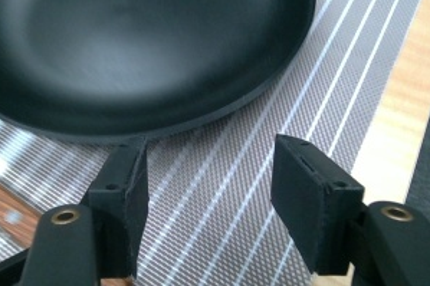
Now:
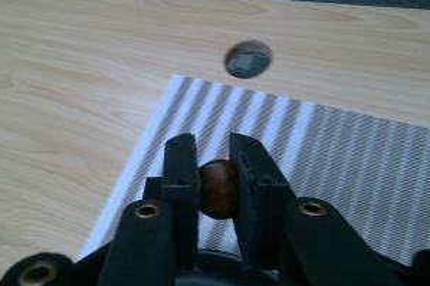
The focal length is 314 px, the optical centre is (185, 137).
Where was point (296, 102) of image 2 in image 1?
out of view
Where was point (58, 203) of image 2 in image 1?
out of view
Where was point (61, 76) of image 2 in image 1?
out of view
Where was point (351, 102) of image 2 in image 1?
out of view
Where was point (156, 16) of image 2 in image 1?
out of view
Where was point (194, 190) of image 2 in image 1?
on the gripper
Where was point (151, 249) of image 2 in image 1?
on the gripper
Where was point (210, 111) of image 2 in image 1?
out of view
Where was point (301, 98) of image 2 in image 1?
out of view
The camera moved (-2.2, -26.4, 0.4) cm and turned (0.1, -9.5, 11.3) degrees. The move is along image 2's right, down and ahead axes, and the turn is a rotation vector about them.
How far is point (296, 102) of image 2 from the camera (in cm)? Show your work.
Match in image 1: out of view, so can't triangulate
Estimated depth ≈ 28.7 cm
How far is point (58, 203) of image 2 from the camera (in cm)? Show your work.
Match in image 1: out of view, so can't triangulate
Estimated depth ≈ 31.6 cm
